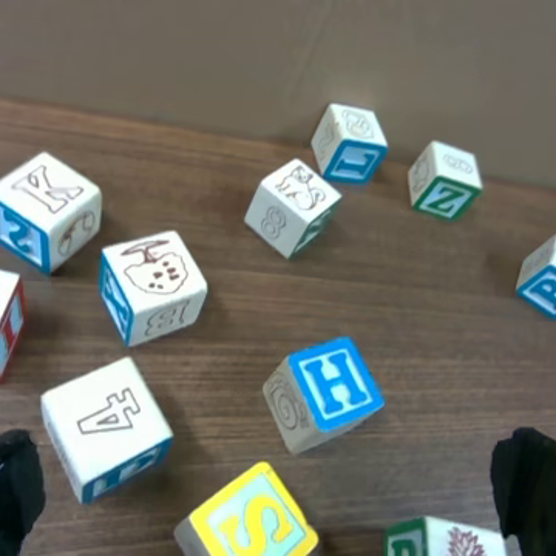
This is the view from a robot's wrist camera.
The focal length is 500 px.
forward distance from the fingertips along the approach axis to the white cube at (108, 430): 4.3 centimeters
the white cube at (108, 430) side-to-side offset relative to the gripper: 4.9 centimeters to the left
